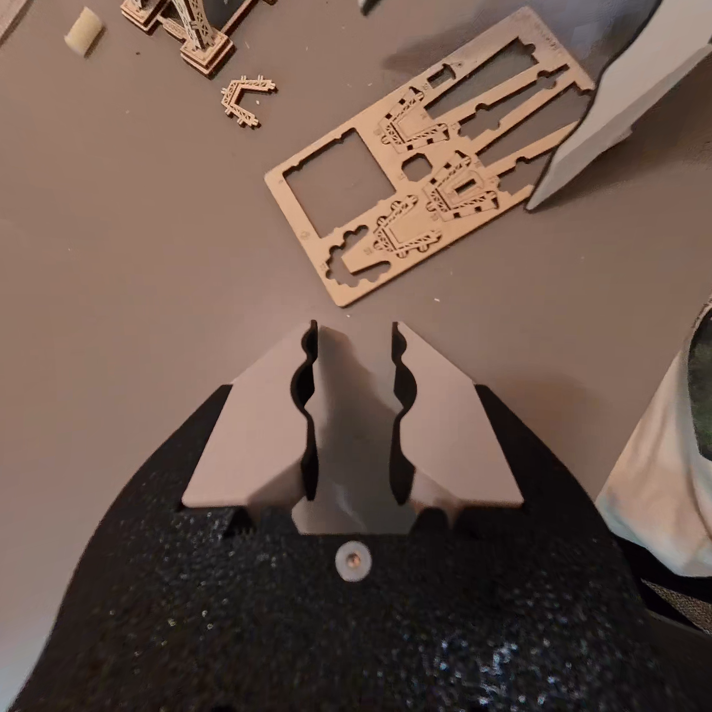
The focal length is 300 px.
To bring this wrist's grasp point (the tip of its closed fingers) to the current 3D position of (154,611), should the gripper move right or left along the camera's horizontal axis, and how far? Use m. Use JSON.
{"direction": "left", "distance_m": 0.030}

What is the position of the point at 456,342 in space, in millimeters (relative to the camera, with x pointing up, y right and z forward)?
(7, 50, 149)

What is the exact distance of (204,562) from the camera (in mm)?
50

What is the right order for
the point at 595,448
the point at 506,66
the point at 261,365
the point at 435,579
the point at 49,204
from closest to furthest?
the point at 435,579 → the point at 261,365 → the point at 595,448 → the point at 506,66 → the point at 49,204

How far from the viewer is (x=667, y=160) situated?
0.469 ft

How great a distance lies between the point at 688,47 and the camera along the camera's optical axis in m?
0.094

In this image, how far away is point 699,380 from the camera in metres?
0.163

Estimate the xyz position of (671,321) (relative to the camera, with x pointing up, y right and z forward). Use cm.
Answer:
(1.6, 14.4, 13.7)

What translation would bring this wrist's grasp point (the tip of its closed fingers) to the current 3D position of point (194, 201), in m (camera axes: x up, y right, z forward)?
(0.078, -0.096, 0.025)

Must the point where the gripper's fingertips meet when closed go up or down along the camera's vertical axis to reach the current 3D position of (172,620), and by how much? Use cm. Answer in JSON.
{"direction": "down", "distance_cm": 5.3}

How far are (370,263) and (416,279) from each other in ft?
0.084

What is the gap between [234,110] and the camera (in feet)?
0.578

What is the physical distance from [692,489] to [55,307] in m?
0.409

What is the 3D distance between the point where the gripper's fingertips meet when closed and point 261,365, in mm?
62

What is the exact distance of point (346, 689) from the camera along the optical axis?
0.038 m

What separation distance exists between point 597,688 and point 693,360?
0.205 metres

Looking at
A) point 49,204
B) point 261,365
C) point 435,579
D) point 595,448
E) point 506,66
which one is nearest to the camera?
point 435,579

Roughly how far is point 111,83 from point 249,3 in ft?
0.334

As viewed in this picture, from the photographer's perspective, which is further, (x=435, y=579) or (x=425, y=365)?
(x=425, y=365)

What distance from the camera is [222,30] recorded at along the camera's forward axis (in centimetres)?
18.1

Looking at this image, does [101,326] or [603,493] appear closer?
[101,326]

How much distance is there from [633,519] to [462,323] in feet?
0.658

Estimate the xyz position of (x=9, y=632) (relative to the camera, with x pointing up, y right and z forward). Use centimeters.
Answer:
(-15.4, -19.3, 16.7)

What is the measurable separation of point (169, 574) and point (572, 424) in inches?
6.25

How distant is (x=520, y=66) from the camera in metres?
0.159

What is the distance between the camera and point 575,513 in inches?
2.39

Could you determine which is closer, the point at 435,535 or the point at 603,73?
the point at 435,535
